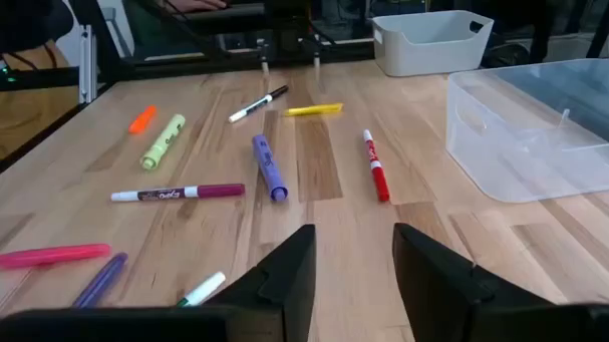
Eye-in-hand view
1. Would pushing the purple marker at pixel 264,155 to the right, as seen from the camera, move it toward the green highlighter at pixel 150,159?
No.
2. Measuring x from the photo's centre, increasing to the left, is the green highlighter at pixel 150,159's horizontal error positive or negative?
Positive.
